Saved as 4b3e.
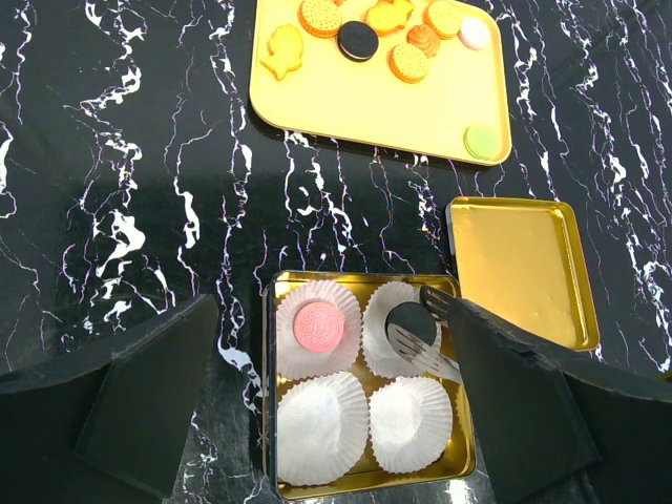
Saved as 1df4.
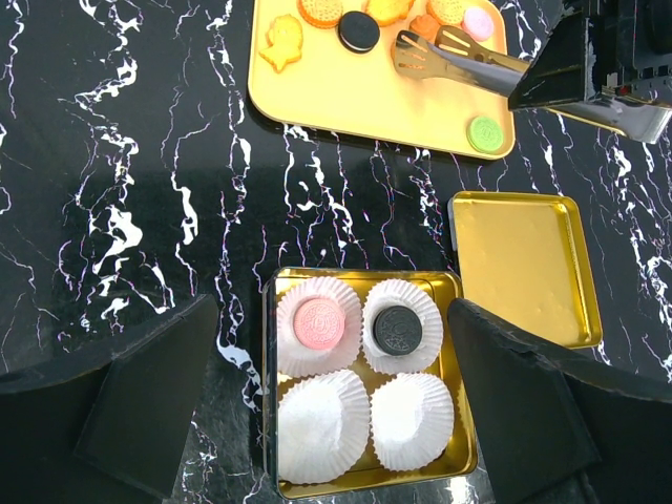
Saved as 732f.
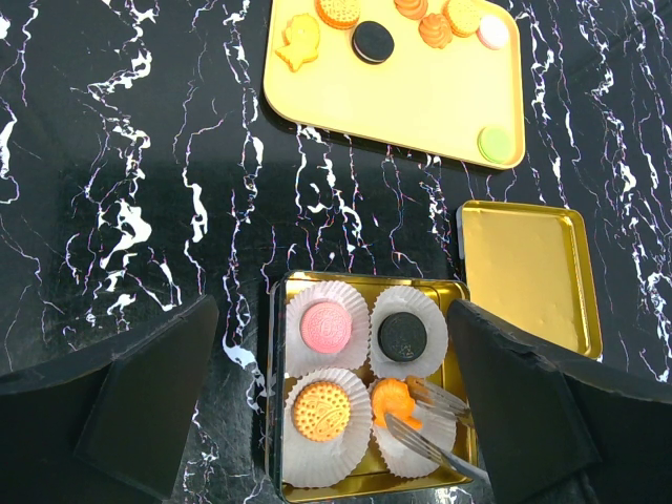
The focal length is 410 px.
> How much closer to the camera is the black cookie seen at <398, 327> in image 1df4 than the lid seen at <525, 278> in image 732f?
0.091 m
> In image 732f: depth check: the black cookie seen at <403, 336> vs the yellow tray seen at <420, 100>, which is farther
the yellow tray
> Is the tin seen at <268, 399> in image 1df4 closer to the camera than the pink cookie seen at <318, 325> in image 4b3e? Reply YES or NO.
YES
